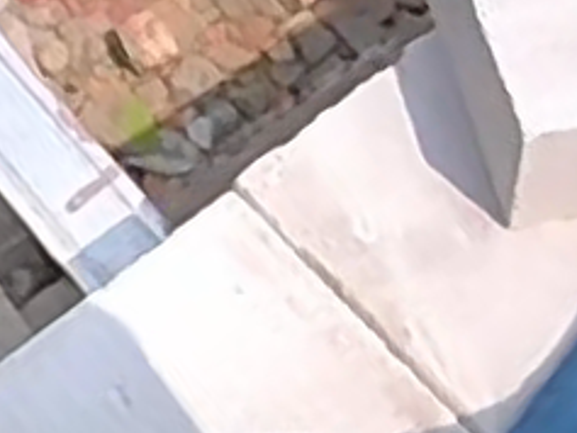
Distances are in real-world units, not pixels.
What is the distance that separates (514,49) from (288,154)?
6.16 inches

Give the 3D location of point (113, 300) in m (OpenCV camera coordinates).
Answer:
(-0.089, 0.043, 0.756)

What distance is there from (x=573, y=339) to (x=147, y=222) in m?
0.377

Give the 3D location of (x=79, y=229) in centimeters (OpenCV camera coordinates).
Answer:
(-14.3, 0.9, 101.5)

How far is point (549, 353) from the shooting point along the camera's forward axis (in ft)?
2.381

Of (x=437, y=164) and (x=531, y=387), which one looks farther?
(x=437, y=164)

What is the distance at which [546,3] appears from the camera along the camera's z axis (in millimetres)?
707

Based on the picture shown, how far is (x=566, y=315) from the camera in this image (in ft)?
2.426

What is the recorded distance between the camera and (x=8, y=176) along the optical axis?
1.040m

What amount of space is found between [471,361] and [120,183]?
369mm

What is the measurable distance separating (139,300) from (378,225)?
131 mm

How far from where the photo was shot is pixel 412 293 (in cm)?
75.5

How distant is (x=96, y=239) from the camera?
100.7 centimetres

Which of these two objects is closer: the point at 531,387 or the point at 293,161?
the point at 531,387

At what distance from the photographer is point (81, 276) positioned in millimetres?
1011

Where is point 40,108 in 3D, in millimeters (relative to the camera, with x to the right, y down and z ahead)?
(-176, -78, 1047)

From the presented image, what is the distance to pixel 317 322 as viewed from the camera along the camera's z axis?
0.749 m

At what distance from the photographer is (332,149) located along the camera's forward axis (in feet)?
2.604

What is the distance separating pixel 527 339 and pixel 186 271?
0.182 m

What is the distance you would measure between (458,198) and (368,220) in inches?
2.00
